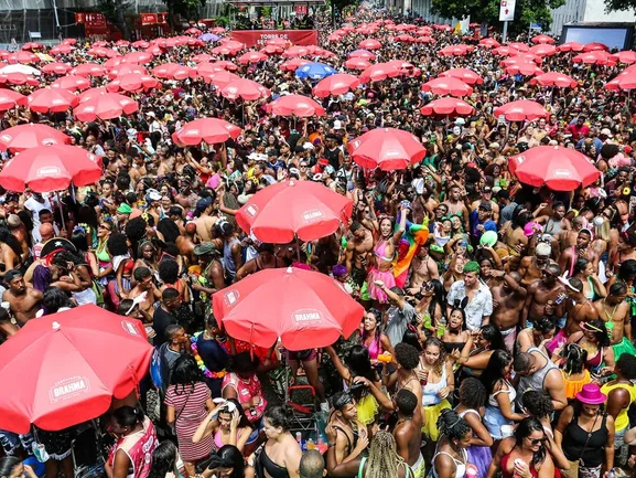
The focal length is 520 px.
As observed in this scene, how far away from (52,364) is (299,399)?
2.29m

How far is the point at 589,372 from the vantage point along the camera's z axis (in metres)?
4.41

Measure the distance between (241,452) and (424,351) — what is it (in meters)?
1.70

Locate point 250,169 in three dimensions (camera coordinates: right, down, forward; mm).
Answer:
(-1327, -1371, 10251)

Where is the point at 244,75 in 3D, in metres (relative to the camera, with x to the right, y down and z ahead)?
(-3.42, -7.56, 24.06)

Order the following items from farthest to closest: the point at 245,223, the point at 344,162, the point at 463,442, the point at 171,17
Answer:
the point at 171,17 → the point at 344,162 → the point at 245,223 → the point at 463,442

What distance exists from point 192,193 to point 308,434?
498 cm

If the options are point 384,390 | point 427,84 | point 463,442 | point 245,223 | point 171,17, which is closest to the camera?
point 463,442

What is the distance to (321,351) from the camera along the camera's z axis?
589cm

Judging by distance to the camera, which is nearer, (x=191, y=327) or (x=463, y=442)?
(x=463, y=442)

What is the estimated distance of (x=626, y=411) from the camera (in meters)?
4.20

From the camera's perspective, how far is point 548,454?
3630mm

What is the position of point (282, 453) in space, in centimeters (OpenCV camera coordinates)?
(-25, 153, 371)

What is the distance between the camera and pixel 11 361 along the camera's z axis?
379cm

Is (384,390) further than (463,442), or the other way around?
(384,390)

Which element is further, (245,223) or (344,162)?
(344,162)

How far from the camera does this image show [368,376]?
14.6ft

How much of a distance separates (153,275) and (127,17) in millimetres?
43176

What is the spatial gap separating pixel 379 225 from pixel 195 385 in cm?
374

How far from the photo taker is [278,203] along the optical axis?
606cm

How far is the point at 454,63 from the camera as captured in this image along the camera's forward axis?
25.7 metres

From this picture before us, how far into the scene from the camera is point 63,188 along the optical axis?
7434 millimetres

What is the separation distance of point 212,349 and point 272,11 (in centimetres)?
5955
